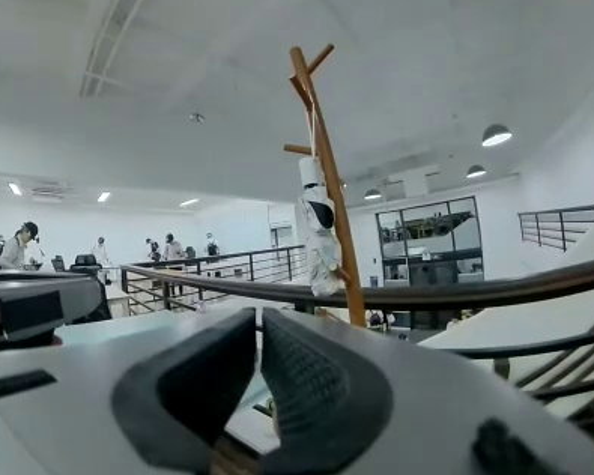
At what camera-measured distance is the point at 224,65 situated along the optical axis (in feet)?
8.003

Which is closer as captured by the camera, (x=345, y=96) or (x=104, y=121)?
(x=104, y=121)

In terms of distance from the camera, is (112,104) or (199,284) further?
(112,104)

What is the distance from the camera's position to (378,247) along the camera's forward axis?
768.8 cm

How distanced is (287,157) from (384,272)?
17.466 ft

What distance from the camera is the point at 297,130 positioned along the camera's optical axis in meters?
4.356

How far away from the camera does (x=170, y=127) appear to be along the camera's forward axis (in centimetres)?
313.7

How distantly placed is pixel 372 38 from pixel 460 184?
5.389m

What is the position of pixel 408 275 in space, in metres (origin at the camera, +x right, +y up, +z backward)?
(3.755, -1.351, -7.574)

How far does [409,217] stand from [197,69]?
23.559 feet

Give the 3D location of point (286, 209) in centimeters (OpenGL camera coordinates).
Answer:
(-26.8, 72.6, -595.6)

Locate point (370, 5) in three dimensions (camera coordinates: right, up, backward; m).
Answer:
(0.984, 2.587, -1.788)

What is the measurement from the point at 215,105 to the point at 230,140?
2.677ft

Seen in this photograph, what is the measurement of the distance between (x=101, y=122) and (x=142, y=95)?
0.776 metres

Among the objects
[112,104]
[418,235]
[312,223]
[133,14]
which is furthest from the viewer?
[418,235]

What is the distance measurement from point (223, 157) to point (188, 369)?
4469mm

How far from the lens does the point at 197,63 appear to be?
2291 millimetres

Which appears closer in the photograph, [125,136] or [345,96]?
[125,136]

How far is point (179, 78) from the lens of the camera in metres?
2.465

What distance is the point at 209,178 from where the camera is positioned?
393.0 centimetres

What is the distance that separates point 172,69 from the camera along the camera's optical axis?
7.415ft

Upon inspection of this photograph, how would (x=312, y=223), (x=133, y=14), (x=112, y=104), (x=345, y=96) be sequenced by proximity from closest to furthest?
(x=312, y=223) < (x=133, y=14) < (x=112, y=104) < (x=345, y=96)

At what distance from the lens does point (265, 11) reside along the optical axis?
1.737m
